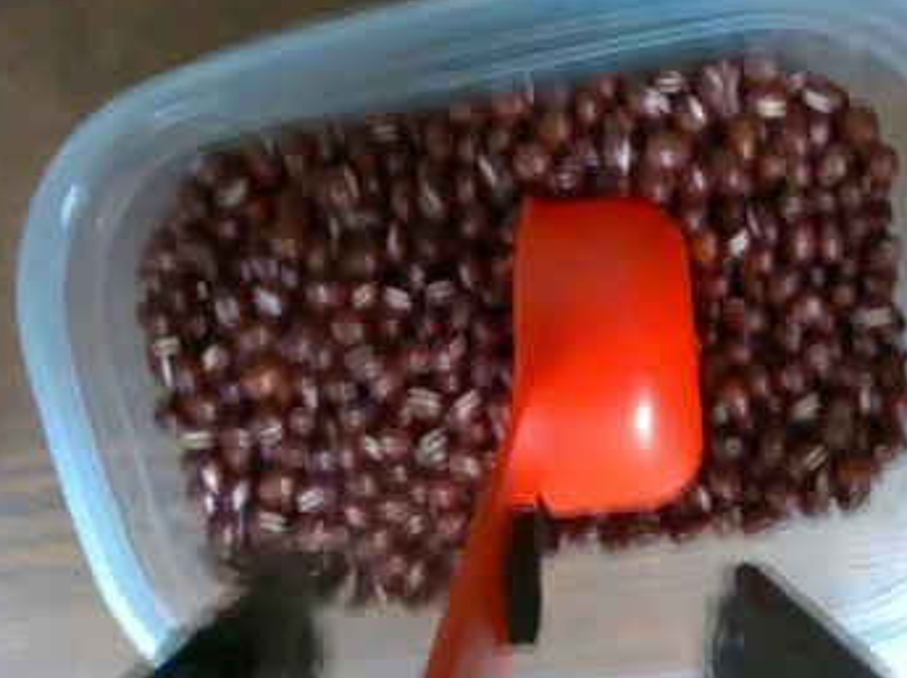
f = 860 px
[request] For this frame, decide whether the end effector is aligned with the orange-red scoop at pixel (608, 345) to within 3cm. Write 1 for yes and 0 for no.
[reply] 1
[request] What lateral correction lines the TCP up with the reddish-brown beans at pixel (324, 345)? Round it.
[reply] Left: 4cm.
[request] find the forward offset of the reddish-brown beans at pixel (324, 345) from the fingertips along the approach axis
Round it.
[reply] Around 6cm.
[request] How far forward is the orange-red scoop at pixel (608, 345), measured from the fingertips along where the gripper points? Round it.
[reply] Around 5cm.
